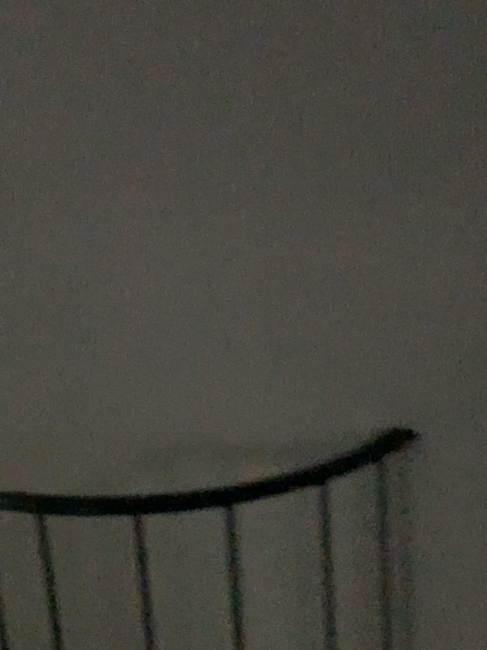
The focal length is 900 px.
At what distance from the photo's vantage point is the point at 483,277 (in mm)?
1394

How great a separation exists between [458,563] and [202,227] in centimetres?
74

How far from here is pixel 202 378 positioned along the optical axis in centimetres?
174

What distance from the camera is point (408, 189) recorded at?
4.69 feet

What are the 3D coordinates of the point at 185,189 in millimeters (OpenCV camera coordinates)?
(-105, -247, 1662)

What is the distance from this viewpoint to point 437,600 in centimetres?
156

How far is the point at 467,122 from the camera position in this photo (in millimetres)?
1356

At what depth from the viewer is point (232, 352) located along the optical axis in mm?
1687

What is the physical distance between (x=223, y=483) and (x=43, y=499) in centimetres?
51

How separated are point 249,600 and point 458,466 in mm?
570

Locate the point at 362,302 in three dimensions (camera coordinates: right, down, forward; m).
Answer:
(0.20, -0.04, 1.52)

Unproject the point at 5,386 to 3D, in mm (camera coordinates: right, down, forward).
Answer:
(-552, 142, 2068)

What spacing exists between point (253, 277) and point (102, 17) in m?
0.55

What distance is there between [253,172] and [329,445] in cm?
50

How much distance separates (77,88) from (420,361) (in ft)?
2.75

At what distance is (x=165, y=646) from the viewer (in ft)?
6.39

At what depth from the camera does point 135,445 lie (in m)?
1.88

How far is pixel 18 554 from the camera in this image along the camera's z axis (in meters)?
2.16
